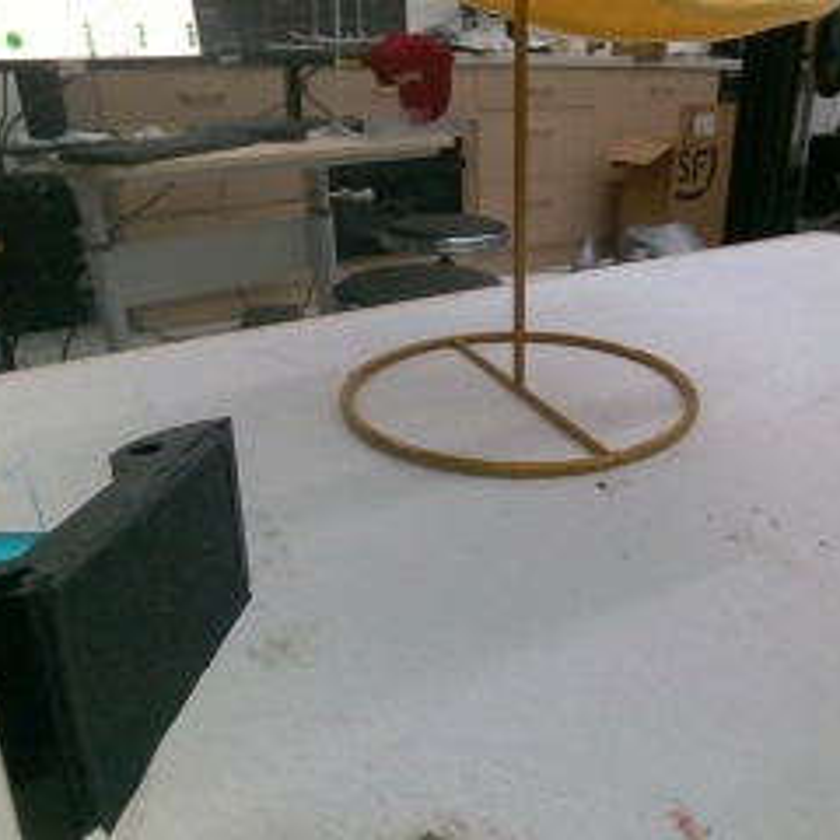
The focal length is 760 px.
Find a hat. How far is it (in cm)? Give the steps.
Position in the image: (411, 61)
Edge pixels: (401, 88), (443, 46)
Apparent span = √((443 - 401)² + (88 - 46)²) = 59 px
Actual span ≈ 12.7 cm
Distance = focal length · actual span / apparent span = 760 · 12.7 / 59 = 163.6 cm
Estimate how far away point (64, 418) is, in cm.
32.4
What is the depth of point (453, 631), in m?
0.201
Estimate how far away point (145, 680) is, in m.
0.072
